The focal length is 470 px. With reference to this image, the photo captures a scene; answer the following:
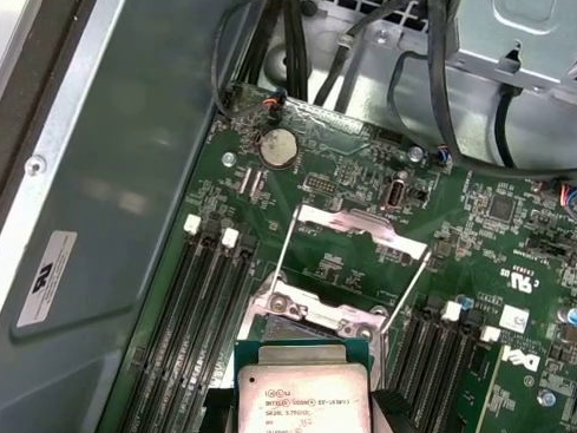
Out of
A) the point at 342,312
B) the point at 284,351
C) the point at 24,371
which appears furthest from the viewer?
the point at 342,312

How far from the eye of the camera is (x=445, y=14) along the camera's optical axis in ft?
0.609

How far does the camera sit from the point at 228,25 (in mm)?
229

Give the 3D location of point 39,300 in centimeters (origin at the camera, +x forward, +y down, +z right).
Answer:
(13.5, 2.5, -7.4)

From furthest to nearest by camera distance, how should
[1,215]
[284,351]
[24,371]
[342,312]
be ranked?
[342,312] → [284,351] → [24,371] → [1,215]

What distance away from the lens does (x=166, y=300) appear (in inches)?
9.65

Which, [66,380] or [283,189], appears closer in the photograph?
[66,380]

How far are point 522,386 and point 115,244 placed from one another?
21.2 centimetres

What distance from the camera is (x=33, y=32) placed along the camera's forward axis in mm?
104

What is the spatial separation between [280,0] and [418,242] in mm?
162

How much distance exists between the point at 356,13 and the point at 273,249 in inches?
5.70

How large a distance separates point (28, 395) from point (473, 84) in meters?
0.265

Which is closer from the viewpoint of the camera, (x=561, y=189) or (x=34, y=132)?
(x=34, y=132)

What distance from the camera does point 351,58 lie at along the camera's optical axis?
27.6cm

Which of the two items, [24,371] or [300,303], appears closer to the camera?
[24,371]

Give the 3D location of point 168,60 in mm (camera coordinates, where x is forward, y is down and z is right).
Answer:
(166, -57, -44)

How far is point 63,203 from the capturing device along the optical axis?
0.419ft

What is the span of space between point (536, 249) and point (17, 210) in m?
0.242

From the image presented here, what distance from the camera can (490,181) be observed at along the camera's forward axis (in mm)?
254

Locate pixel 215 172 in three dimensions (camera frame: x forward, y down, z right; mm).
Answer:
(253, -24, -40)

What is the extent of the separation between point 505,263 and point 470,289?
2.3 cm

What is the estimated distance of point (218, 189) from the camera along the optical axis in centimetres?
25.2

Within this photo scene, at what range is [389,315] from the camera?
246 millimetres
